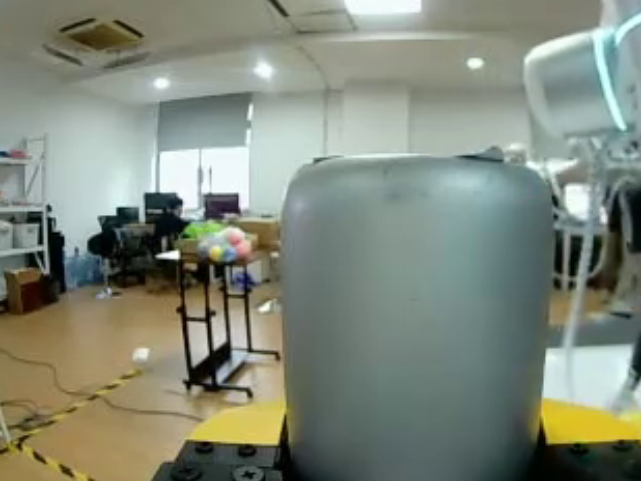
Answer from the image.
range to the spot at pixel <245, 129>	5.2 m
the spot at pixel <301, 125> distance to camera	5.1 m
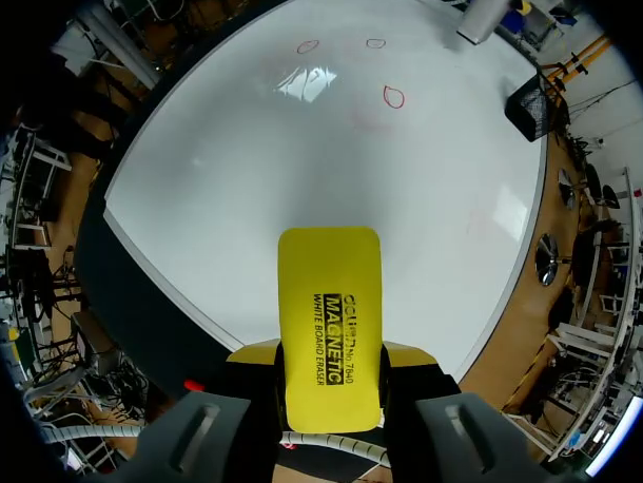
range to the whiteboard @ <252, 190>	0.2 m
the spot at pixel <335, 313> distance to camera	0.1 m
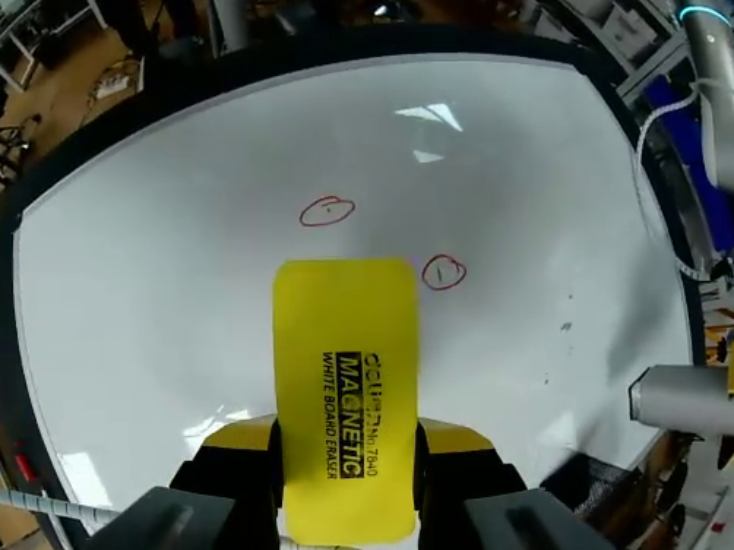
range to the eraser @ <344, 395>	0.1 m
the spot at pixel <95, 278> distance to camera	0.2 m
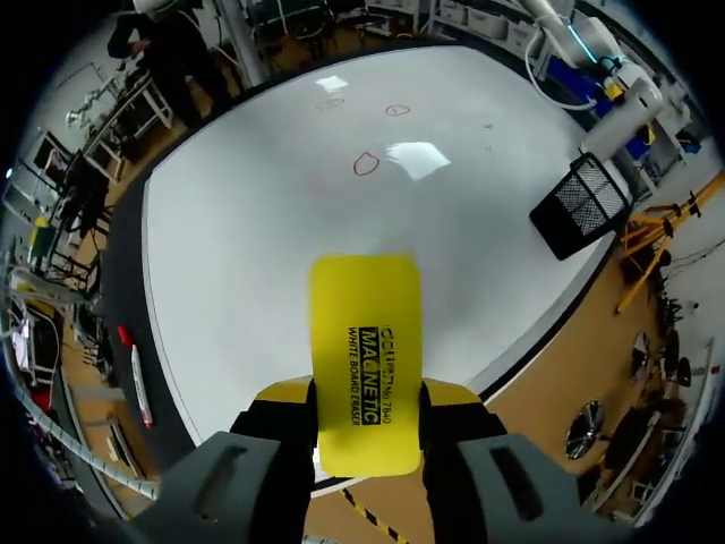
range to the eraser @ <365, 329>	0.1 m
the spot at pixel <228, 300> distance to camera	0.2 m
